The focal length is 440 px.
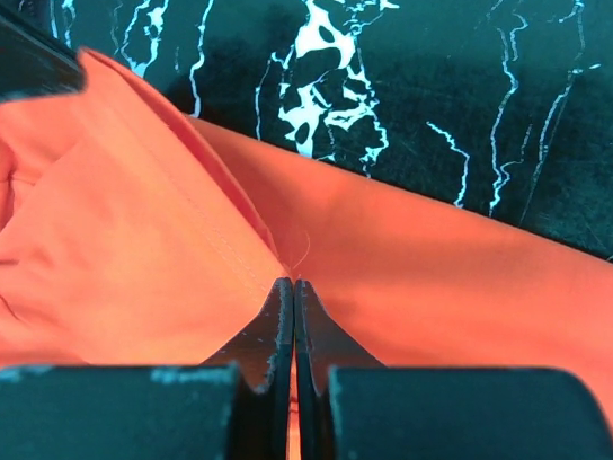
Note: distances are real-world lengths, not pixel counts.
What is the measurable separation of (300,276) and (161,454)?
0.160 meters

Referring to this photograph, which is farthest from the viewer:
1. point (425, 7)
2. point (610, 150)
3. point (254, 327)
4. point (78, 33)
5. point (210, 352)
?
point (78, 33)

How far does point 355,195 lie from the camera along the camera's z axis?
0.602ft

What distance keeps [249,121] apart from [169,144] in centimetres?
3.9

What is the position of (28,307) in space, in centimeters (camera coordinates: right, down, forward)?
(-15.4, 4.3, 23.9)

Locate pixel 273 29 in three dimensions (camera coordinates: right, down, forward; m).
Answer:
(-0.015, -0.090, 0.199)

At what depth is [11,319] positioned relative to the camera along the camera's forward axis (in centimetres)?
24.3

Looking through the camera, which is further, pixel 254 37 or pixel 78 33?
pixel 78 33

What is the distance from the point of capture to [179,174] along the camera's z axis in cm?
19.6

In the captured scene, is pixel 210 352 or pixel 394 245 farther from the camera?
pixel 210 352

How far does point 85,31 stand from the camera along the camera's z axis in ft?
0.789

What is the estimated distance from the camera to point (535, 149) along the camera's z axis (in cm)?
16.3

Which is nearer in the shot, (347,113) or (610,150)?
(610,150)

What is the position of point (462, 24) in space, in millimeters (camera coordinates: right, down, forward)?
(60, -79, 170)

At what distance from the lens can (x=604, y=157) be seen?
0.155m

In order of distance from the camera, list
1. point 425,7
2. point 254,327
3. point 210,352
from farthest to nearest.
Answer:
1. point 210,352
2. point 425,7
3. point 254,327

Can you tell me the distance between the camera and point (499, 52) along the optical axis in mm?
166

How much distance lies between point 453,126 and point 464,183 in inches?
0.88

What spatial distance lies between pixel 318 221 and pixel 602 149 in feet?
0.352

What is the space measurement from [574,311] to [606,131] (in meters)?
0.064

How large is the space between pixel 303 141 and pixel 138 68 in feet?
0.339

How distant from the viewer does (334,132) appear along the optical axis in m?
0.191

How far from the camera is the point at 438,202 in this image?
6.78 inches
